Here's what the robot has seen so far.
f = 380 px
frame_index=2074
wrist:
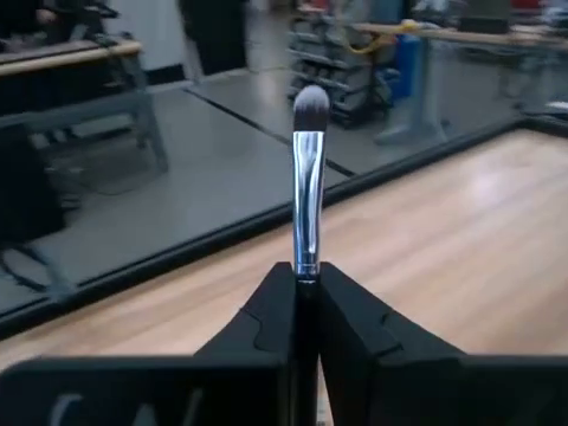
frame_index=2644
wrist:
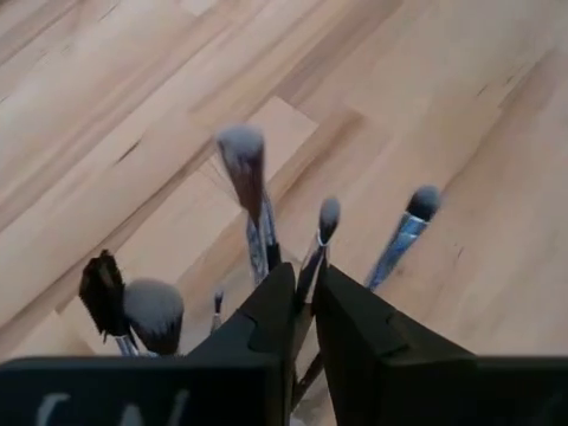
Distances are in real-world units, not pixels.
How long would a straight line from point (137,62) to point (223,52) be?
They're about 0.2 feet apart.
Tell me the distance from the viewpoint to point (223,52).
About 1.0 feet.
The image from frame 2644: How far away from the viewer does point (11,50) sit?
Maybe 1.0 feet.
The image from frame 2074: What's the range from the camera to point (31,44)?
Estimated at 8.4 feet.
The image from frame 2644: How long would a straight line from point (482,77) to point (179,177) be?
Estimated: 0.8 feet.
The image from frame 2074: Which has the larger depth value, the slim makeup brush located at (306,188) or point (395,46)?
Point (395,46), by depth.
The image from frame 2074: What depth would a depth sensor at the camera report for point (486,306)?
1.1 feet or so.
